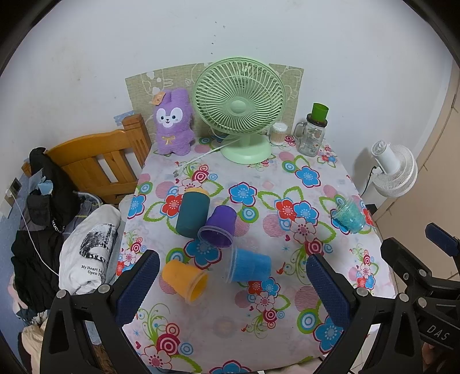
Q: Ranking the objects by how close they appear to the image's bottom edge, closest first, does the purple cup at x=222, y=218 rank above the green lid?
A: Yes.
Q: Ranking the objects by how close they appear to the image's bottom edge, closest first, does the blue cup at x=248, y=265 rank above the green lid?
A: Yes.
Q: Rotate this picture by 180°. Which side is the blue cup at x=248, y=265 on relative to the green lid, right or left?
A: Right.
Q: Would the green lid survive a crop that discards the right half of the image?
A: No.
Q: If a reach ended at the blue cup at x=248, y=265 instead of the purple plush toy, which way must the arm go to fix it, right or left?
A: Left.
